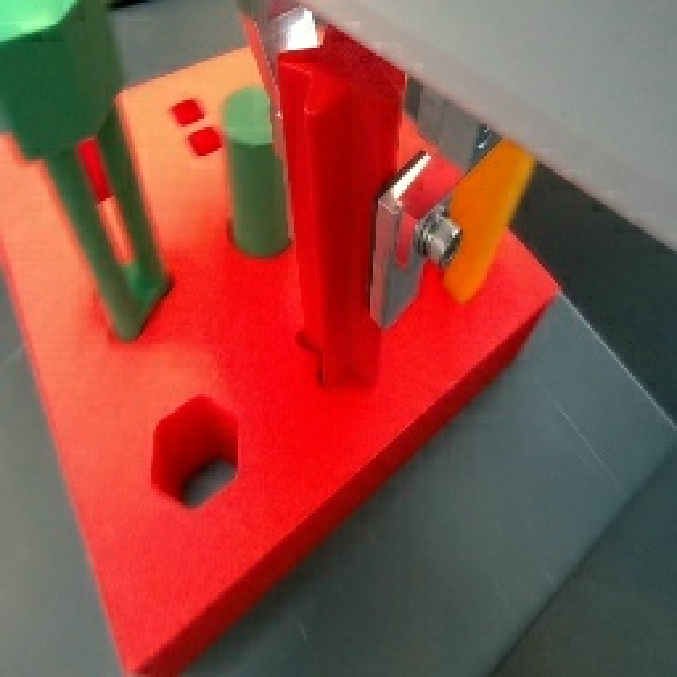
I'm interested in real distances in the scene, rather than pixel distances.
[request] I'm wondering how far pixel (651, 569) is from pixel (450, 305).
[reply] 0.125 meters.
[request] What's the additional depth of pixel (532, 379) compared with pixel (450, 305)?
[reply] 0.044 meters.
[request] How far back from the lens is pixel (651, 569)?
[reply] 0.184 meters.
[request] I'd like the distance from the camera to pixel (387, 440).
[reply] 0.171 meters.
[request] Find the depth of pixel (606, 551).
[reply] 0.200 meters.
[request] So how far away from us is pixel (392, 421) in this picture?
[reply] 0.175 meters.
